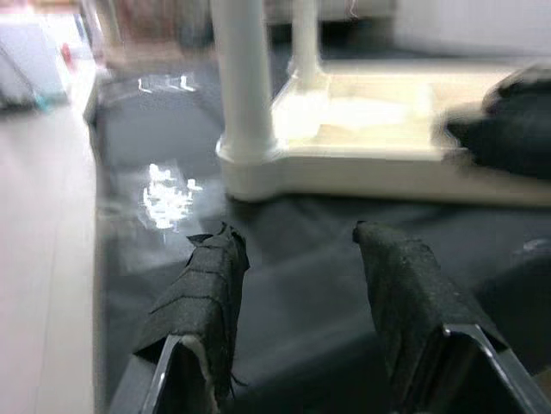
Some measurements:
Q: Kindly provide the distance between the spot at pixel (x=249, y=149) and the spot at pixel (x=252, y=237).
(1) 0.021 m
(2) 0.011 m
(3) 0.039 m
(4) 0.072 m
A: (4)
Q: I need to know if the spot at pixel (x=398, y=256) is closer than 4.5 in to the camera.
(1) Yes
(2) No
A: (1)
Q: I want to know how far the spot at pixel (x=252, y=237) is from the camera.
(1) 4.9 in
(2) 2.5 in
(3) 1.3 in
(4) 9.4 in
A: (4)
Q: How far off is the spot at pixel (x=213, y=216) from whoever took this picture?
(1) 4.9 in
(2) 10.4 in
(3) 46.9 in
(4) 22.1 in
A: (2)
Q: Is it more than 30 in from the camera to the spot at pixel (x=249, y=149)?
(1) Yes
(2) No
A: (2)
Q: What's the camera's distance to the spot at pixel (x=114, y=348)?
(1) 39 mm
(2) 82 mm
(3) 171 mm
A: (3)
